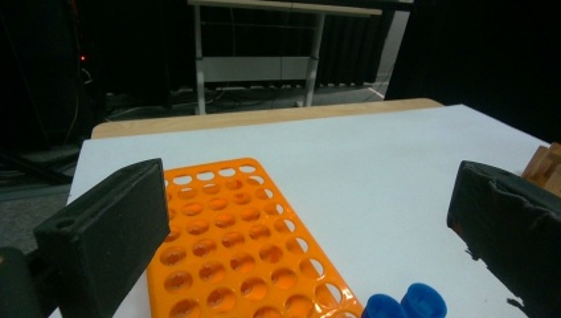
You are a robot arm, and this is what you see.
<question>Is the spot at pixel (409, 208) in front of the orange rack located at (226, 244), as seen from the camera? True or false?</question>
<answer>false</answer>
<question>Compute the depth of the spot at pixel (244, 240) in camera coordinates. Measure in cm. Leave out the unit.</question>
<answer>23.0</answer>
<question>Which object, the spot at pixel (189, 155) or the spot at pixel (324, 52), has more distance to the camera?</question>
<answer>spot at pixel (324, 52)</answer>
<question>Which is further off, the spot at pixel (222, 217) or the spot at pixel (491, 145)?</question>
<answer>spot at pixel (491, 145)</answer>
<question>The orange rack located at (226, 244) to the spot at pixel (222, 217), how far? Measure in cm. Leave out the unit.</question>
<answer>2.7</answer>
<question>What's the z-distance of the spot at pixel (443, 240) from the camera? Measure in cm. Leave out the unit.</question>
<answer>31.6</answer>
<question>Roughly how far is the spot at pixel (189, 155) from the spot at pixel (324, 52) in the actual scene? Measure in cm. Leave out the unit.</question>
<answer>227.3</answer>
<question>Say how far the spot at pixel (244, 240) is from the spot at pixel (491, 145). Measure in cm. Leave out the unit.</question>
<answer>52.9</answer>
